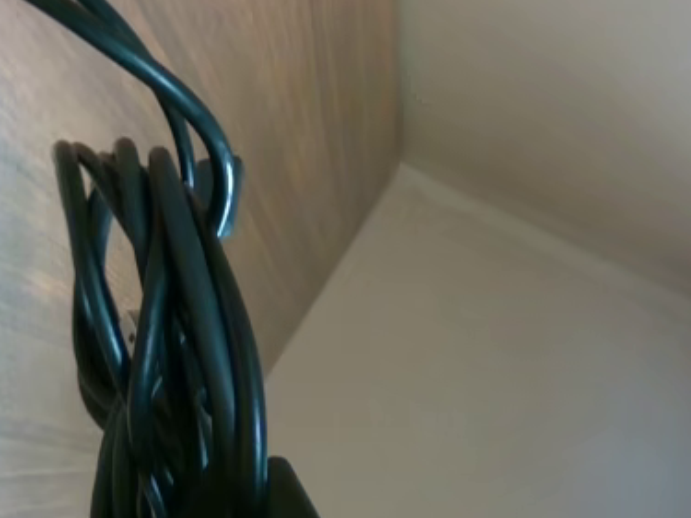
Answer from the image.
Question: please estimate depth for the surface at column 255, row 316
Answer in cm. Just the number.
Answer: 66.6

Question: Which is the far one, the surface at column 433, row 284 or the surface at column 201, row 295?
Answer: surface at column 433, row 284

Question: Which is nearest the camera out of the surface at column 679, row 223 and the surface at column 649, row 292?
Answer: surface at column 679, row 223

